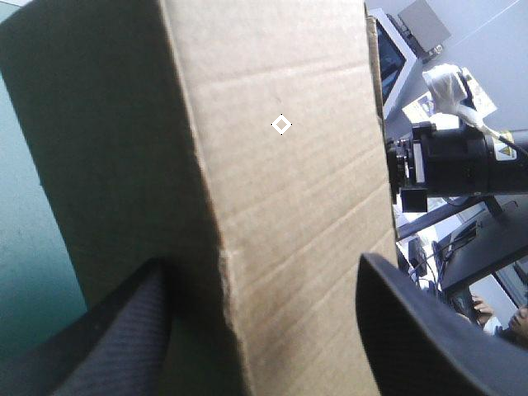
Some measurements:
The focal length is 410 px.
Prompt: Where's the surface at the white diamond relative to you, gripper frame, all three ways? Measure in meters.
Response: 0.005 m right / 0.043 m up / 0.024 m forward.

